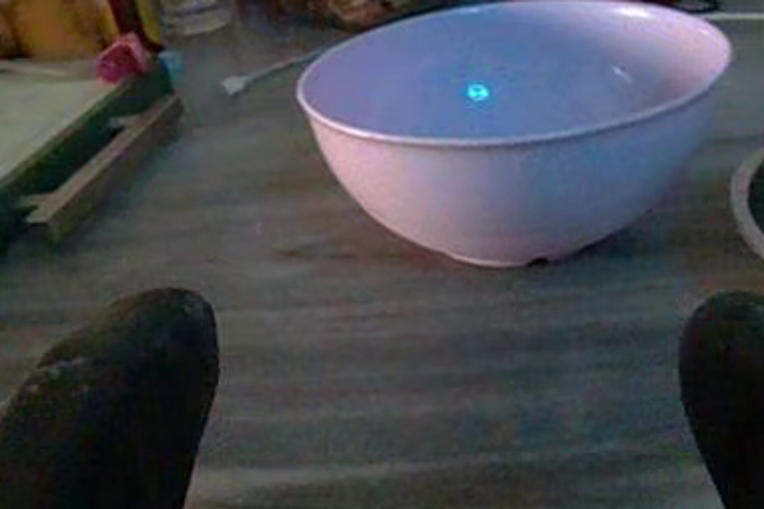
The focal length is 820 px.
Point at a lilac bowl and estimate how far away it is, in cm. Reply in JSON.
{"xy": [516, 121], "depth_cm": 31.0}
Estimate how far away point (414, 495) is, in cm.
19.5
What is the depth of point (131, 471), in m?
0.072
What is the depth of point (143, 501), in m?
0.076
